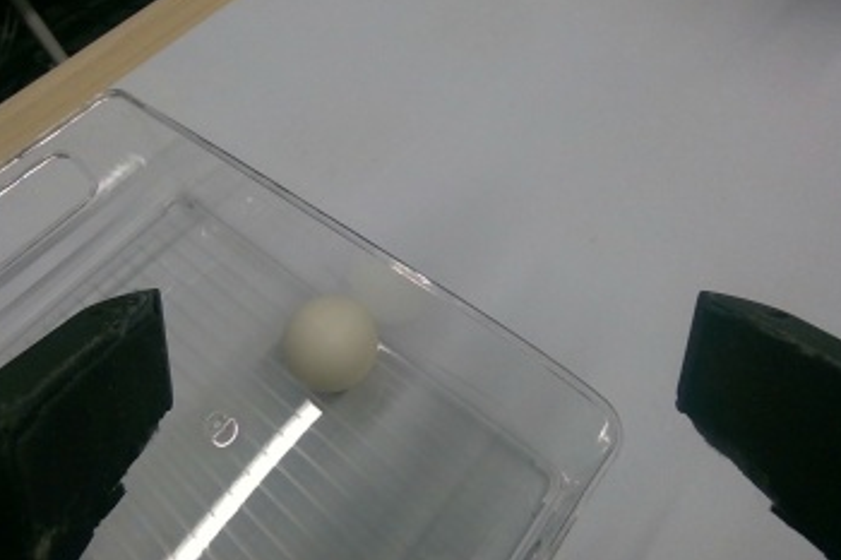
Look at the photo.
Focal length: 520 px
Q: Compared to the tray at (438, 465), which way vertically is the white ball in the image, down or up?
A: up
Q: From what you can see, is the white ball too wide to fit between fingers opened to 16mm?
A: yes
